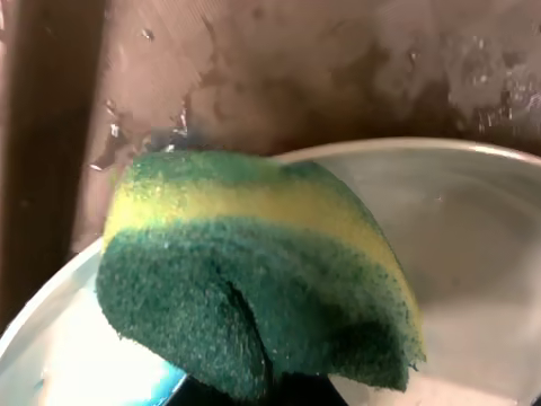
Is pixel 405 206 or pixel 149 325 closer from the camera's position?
pixel 149 325

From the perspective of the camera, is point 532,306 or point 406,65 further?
point 532,306

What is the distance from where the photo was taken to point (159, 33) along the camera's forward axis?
0.233 ft

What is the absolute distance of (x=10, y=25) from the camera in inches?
2.63

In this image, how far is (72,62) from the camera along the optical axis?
7.0 centimetres

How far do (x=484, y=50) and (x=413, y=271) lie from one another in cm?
5.5

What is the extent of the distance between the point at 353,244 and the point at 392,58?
43 mm

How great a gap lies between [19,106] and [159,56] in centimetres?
2.9

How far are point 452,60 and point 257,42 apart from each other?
44 mm

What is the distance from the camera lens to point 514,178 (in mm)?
83

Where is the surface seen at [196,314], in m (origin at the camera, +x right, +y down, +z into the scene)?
(-0.013, 0.019, 0.063)

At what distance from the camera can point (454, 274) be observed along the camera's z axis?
98mm

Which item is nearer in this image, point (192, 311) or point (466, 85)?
point (192, 311)

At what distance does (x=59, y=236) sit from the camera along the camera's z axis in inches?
3.27

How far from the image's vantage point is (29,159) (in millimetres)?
75

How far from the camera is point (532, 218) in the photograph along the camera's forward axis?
0.291 ft

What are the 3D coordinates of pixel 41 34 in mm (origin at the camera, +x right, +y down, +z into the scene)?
(-43, -32, 67)

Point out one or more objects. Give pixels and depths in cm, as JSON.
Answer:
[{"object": "tray", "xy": [351, 68], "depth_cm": 7.9}, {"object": "sponge", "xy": [259, 281], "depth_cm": 6.2}, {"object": "plate", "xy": [485, 259], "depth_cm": 9.6}]
